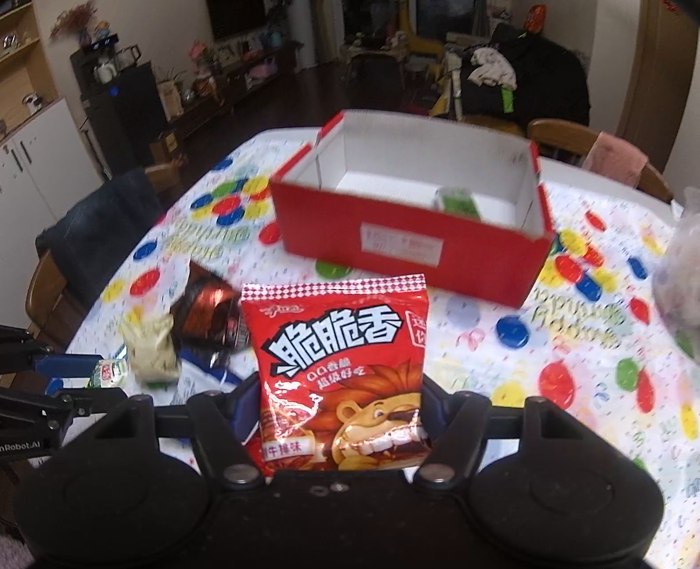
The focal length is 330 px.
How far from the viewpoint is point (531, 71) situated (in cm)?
137.4

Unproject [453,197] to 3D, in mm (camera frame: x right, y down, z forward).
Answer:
(135, -114, 410)

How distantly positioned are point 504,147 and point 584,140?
51.2 cm

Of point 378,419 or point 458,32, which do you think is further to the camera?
point 458,32

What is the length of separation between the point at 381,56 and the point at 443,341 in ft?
11.066

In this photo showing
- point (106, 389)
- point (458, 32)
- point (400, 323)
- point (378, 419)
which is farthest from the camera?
point (458, 32)

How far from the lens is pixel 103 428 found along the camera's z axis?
5.9cm

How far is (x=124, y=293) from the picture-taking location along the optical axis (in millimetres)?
378

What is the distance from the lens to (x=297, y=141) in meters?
0.616

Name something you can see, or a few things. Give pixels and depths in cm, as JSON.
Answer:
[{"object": "open red box", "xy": [411, 240], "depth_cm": 30.9}, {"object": "red lion-print crisp bag", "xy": [341, 376], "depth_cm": 12.4}]

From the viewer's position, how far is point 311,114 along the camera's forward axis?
2.595 m

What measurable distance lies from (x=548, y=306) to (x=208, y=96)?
3082 mm

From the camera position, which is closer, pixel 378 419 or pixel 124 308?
pixel 378 419

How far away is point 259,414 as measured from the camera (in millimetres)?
116

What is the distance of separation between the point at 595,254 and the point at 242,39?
13.615 ft

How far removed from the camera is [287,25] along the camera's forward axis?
3.429 meters

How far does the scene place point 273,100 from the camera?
118.01 inches

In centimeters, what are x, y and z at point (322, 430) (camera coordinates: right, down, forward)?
(-1.0, 5.3, 11.3)
